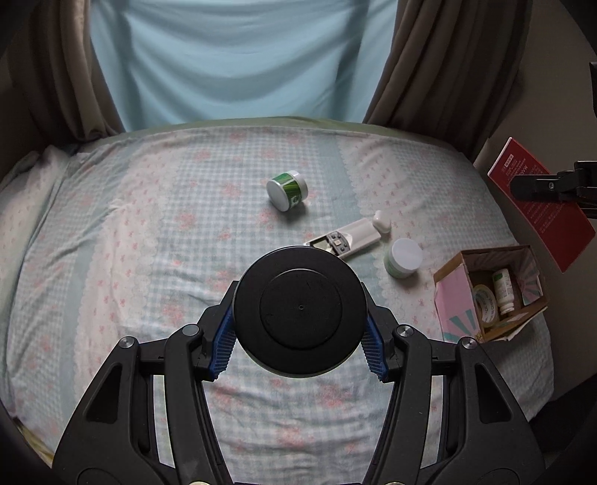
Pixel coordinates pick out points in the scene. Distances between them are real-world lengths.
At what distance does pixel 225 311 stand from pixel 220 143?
0.60 metres

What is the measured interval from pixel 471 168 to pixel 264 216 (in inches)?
31.37

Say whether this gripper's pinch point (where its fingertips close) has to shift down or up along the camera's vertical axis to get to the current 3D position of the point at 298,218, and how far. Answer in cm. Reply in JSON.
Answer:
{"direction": "up", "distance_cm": 5.5}

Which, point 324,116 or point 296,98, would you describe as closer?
point 296,98

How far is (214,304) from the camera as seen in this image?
34.7 centimetres

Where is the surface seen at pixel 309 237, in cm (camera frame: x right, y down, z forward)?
(2.1, 1.7, 44.5)

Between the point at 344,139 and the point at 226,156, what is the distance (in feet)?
1.13

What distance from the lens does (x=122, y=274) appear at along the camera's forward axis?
340 millimetres

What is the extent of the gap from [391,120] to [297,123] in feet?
1.32

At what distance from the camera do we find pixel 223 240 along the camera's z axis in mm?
418

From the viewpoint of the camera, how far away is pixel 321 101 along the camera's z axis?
0.89 meters

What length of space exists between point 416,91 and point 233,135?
660 mm

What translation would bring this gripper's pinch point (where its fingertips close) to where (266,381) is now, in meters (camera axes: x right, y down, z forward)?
(-0.047, 0.192, 0.152)

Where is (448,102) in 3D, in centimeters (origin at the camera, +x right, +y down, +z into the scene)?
(61.9, -51.8, 69.7)

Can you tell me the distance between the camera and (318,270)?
3.34 inches

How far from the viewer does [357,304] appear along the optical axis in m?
0.08

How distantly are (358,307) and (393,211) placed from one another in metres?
0.48

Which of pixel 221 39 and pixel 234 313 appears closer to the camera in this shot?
pixel 234 313

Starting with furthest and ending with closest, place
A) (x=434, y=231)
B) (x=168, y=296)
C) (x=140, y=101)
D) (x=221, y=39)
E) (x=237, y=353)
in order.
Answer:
(x=140, y=101) > (x=221, y=39) > (x=434, y=231) > (x=168, y=296) > (x=237, y=353)

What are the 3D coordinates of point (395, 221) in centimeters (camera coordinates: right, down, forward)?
(21.8, -1.4, 48.9)

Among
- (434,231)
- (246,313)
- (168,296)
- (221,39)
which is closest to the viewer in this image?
(246,313)

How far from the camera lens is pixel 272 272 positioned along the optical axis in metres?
0.08

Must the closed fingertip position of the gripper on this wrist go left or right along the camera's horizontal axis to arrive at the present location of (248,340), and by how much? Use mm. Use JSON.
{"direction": "left", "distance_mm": 17}

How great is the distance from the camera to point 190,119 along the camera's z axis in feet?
2.80

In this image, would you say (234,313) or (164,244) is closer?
(234,313)

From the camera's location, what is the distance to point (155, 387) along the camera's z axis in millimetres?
241

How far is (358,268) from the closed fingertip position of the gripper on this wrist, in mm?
309
